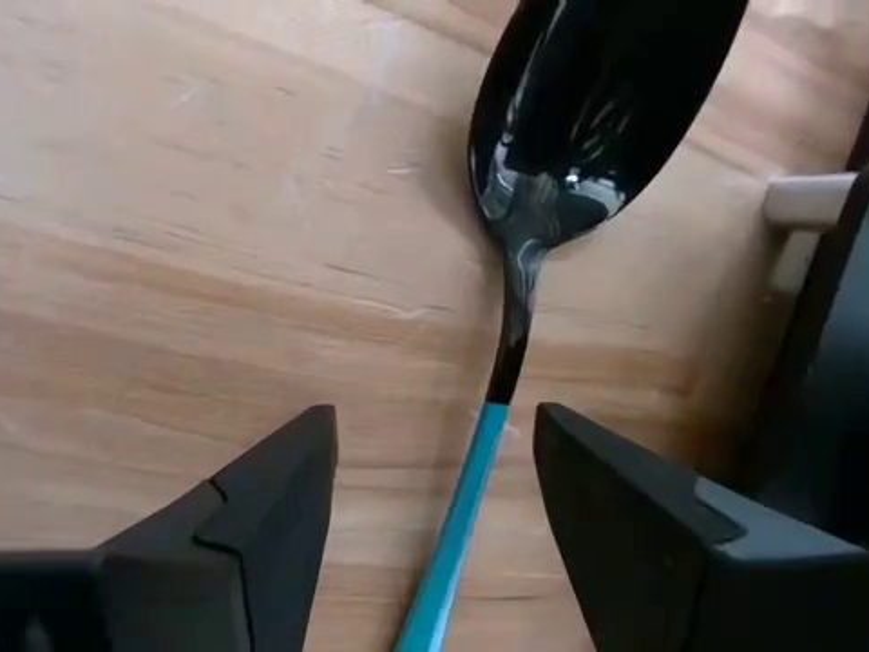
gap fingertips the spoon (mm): 72
